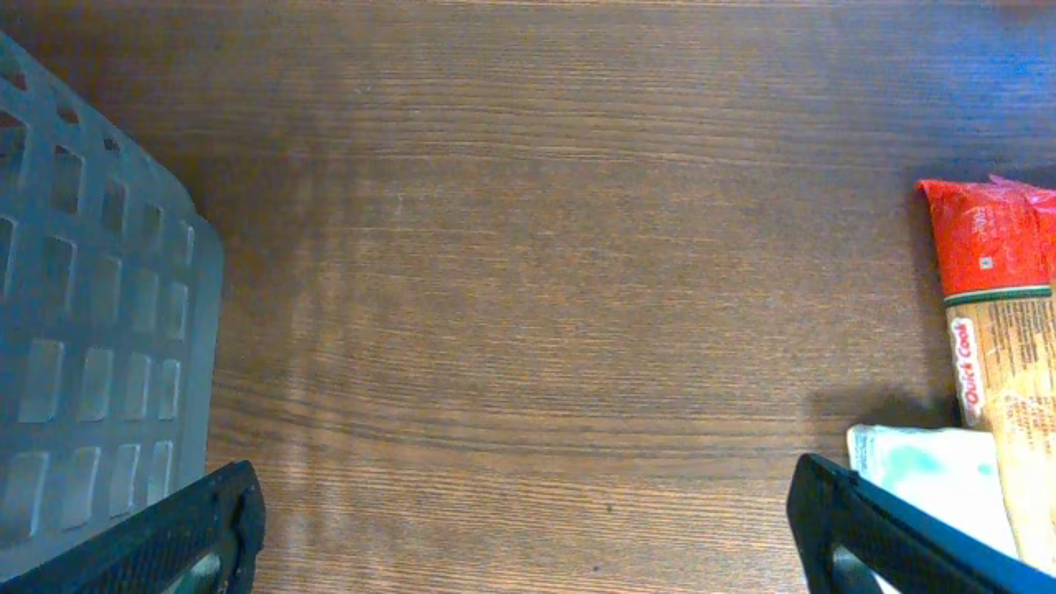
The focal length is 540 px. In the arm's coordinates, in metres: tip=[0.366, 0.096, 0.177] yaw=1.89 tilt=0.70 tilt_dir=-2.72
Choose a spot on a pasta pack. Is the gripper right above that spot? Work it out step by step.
Pasta pack: pixel (999, 281)
Where the gripper would land: (561, 449)
Error right in the picture ≈ 0.213 m
Error up in the picture ≈ 0.080 m
Picture right, in the arm's axes = (cos(yaw), sin(yaw)) = (cos(1.89), sin(1.89)) = (-0.314, 0.949)
Picture up, in the arm's axes = (-sin(yaw), cos(yaw)) = (-0.949, -0.314)
Move = error right · picture right + error up · picture up = 0.213 · (-0.314, 0.949) + 0.080 · (-0.949, -0.314) = (-0.143, 0.177) m
New position = tip + move = (0.366, 0.096) + (-0.143, 0.177) = (0.223, 0.273) m
Length of the move = √((-0.143)² + 0.177²) = 0.228 m
Lined up (within 0.02 m)? 0.228 ≥ 0.02, so no
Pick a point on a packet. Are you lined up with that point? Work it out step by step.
Packet: pixel (924, 471)
Where the gripper would land: (561, 449)
Error right in the picture ≈ 0.164 m
Error up in the picture ≈ -0.008 m
Picture right, in the arm's axes = (cos(yaw), sin(yaw)) = (cos(1.89), sin(1.89)) = (-0.314, 0.949)
Picture up, in the arm's axes = (-sin(yaw), cos(yaw)) = (-0.949, -0.314)
Move = error right · picture right + error up · picture up = 0.164 · (-0.314, 0.949) + (-0.008) · (-0.949, -0.314) = (-0.044, 0.158) m
New position = tip + move = (0.366, 0.096) + (-0.044, 0.158) = (0.322, 0.254) m
Length of the move = √((-0.044)² + 0.158²) = 0.164 m
Lined up (within 0.02 m)? 0.164 ≥ 0.02, so no
